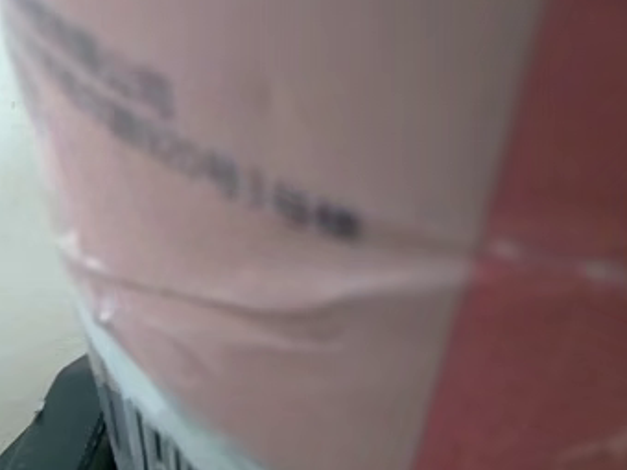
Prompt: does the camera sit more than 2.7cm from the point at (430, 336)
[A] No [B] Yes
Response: [B] Yes

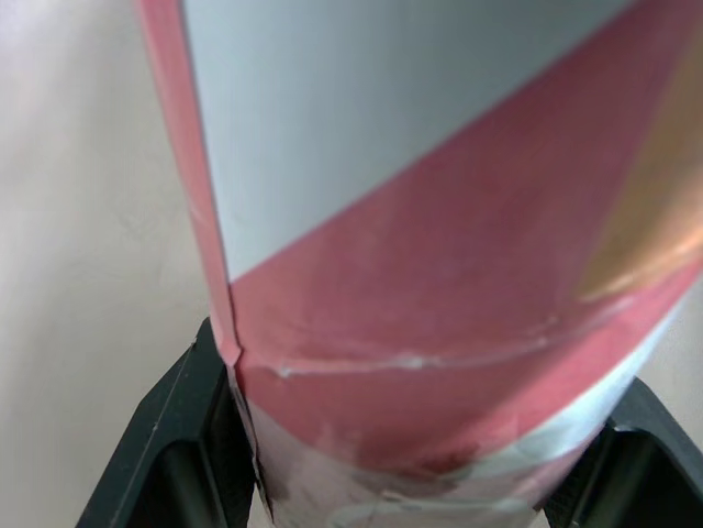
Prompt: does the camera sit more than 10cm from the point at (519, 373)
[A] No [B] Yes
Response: [A] No

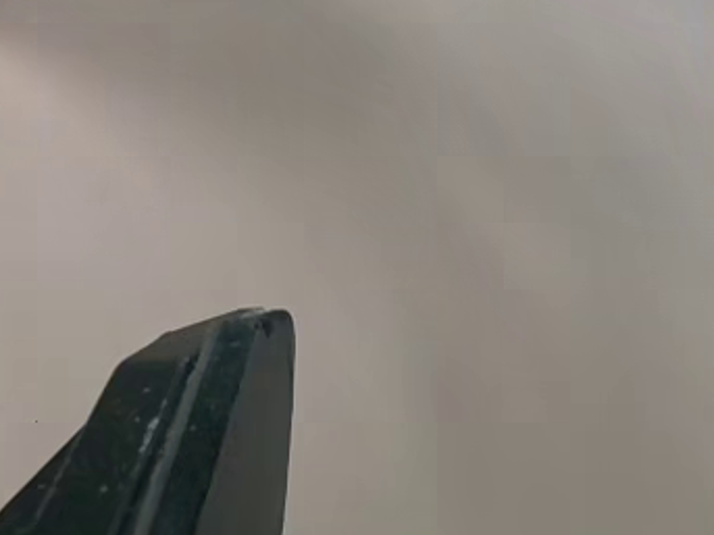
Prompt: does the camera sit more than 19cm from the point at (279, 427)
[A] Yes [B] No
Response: [B] No

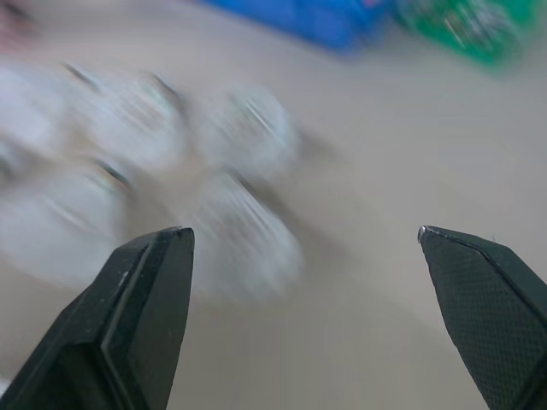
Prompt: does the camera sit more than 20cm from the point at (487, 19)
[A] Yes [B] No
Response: [A] Yes

